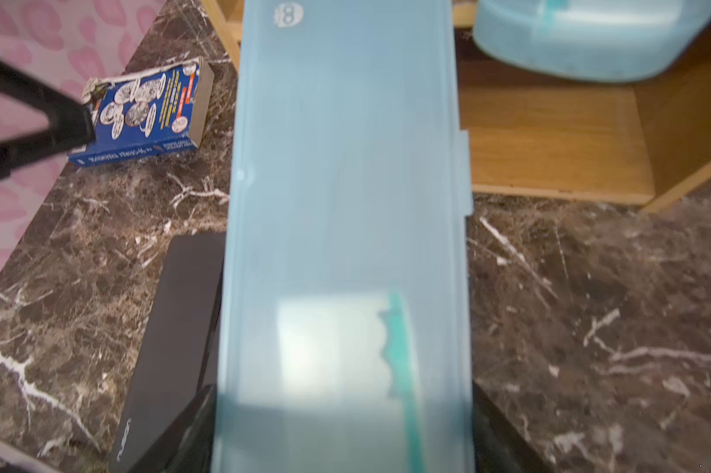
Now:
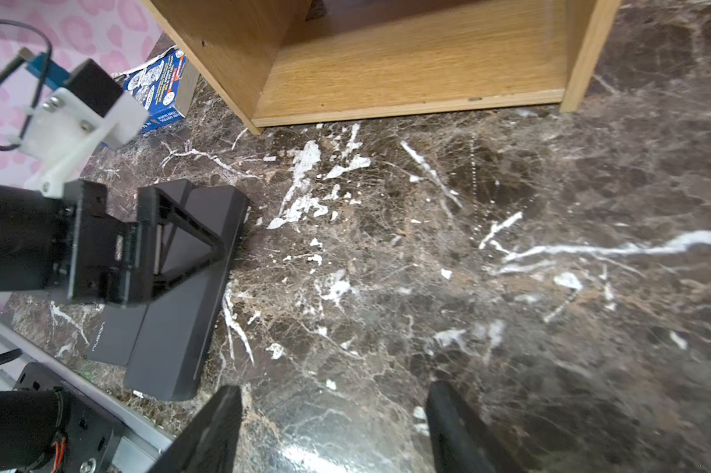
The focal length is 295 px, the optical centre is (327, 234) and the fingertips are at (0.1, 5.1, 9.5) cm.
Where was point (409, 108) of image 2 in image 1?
[494, 189]
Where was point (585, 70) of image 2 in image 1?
[687, 187]
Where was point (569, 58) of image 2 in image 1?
[655, 167]
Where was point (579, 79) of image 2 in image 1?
[675, 193]
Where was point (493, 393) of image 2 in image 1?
out of view
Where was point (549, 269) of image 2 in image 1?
[655, 372]
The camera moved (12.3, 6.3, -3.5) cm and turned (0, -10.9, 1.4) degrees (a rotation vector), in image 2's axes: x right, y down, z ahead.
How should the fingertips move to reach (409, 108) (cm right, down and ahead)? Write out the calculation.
Match in image 1: (494, 189)
Lens distortion: small
With the camera's turn undone = (494, 189) rotated by (0, 10.9, -1.4) degrees = (577, 177)
Disparity in x = 577 - 409 = 168 px
Pixels from centre = 577 - 327 = 250 px
Depth = (focal length × move right - pixels from centre × move ahead) / disparity = (295 × 12.3 - 250 × (-3.5)) / 168 = (3628.5 - (-875)) / 168 = 4503.5 / 168 = 26.8 cm
Right of the camera ≈ 7.4 cm
Down from the camera ≈ -10.7 cm
Offset = (right, down, depth) - fingertips = (7.4, -10.7, 26.8) - (0.1, 5.1, 9.5) = (7.3, -15.8, 17.3) cm
Between the fingers? no
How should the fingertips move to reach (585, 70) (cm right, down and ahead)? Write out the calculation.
Match in image 1: (687, 187)
Lens distortion: small
With the camera's turn undone = (687, 187) rotated by (0, 10.9, -1.4) degrees = (870, 159)
Disparity in x = 870 - 585 = 285 px
Pixels from centre = 870 - 327 = 543 px
Depth = (focal length × move right - pixels from centre × move ahead) / disparity = (295 × 12.3 - 543 × (-3.5)) / 285 = (3628.5 - (-1900.5)) / 285 = 5529 / 285 = 19.4 cm
Right of the camera ≈ 17.0 cm
Down from the camera ≈ -10.1 cm
Offset = (right, down, depth) - fingertips = (17.0, -10.1, 19.4) - (0.1, 5.1, 9.5) = (16.9, -15.2, 9.9) cm
Between the fingers? no
